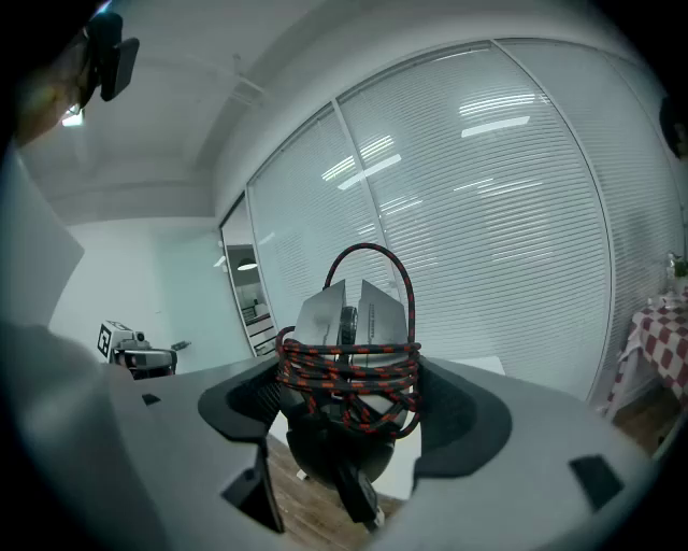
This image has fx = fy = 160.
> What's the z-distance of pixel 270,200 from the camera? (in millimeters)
1293 mm
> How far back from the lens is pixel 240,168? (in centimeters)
146.1 cm
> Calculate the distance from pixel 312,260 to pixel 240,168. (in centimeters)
150.1 cm
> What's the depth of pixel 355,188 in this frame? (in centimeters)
88.0 cm
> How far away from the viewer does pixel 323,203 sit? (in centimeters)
100.9 cm
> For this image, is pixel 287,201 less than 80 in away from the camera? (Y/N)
Y
